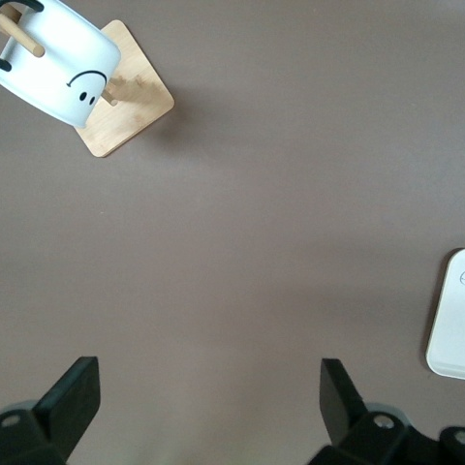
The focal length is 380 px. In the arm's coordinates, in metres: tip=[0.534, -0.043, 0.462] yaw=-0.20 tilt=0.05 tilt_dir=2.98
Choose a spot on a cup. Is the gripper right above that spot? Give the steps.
Cup: pixel (63, 82)
Where the gripper would land: (241, 248)
Gap right in the picture ≈ -0.148 m
Gap up in the picture ≈ 0.187 m
Picture right, in the arm's axes = (cos(yaw), sin(yaw)) = (cos(-0.20), sin(-0.20)) = (0.980, -0.199)
Picture up, in the arm's axes = (-sin(yaw), cos(yaw)) = (0.199, 0.980)
Move = gap right × picture right + gap up × picture up = -0.148 × (0.980, -0.199) + 0.187 × (0.199, 0.980) = (-0.108, 0.213) m
New position = tip + move = (0.534, -0.043) + (-0.108, 0.213) = (0.426, 0.170) m
Distance to move = √((-0.108)² + 0.213²) = 0.239 m
Lined up (within 0.02 m)? 0.239 ≥ 0.02, so no
